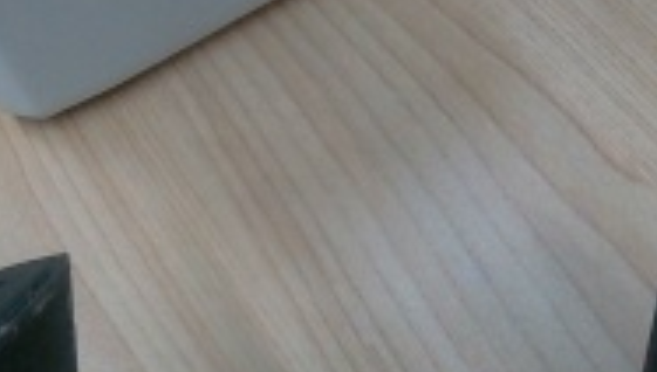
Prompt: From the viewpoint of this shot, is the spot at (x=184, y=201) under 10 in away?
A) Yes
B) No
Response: A) Yes

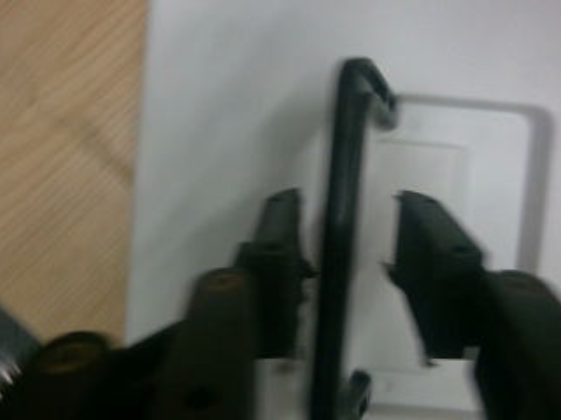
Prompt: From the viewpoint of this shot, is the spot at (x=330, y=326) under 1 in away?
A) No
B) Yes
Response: A) No

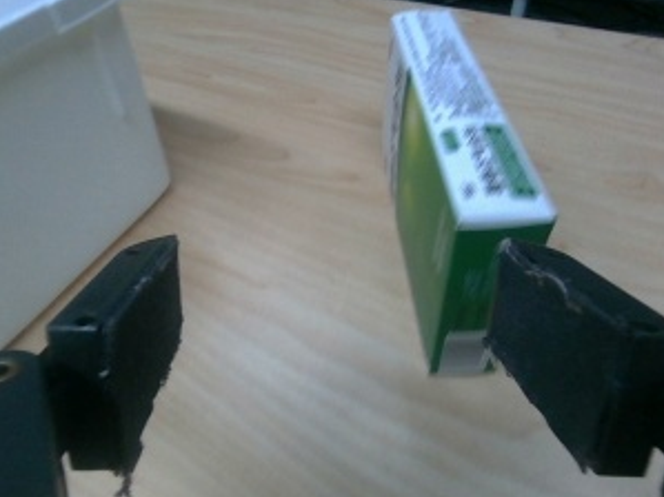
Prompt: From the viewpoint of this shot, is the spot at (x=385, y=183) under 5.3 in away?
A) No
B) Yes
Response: A) No

